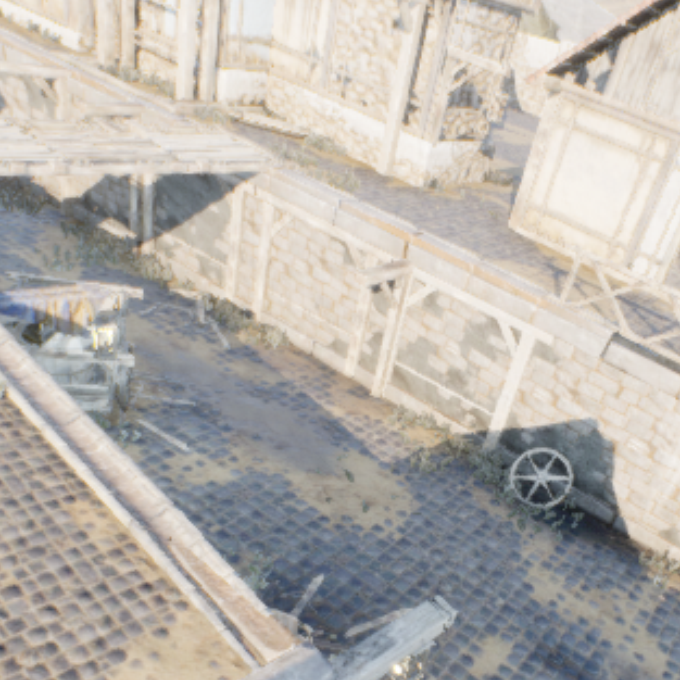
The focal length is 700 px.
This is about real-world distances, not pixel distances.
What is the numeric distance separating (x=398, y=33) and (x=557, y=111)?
14.2 feet

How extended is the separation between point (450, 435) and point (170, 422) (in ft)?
17.5

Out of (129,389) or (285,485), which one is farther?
(129,389)

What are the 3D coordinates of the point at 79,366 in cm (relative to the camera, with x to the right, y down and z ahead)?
(-392, 53, 1177)

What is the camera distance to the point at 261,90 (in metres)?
19.7

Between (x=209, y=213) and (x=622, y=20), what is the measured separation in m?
9.36

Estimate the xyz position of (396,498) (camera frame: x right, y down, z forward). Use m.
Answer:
(1.00, 2.79, 11.93)

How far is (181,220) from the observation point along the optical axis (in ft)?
58.3

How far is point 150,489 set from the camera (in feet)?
20.2

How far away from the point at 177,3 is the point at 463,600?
51.6 feet

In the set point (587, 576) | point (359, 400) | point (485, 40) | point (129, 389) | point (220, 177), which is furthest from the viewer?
point (485, 40)

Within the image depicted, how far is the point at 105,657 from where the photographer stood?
15.5 ft

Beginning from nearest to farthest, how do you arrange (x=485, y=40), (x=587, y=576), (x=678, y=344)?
(x=587, y=576) → (x=678, y=344) → (x=485, y=40)

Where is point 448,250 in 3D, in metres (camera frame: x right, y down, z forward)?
(2.10, -1.59, 13.38)

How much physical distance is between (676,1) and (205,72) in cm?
1056

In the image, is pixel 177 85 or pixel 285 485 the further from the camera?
pixel 177 85

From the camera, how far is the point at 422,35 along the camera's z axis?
1677 centimetres

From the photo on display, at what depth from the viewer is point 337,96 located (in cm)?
1861

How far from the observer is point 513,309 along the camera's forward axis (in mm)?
12507

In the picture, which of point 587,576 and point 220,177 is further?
point 220,177

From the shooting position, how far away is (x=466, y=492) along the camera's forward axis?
1242cm

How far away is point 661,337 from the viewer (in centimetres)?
1105

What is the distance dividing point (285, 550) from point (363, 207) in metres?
7.20
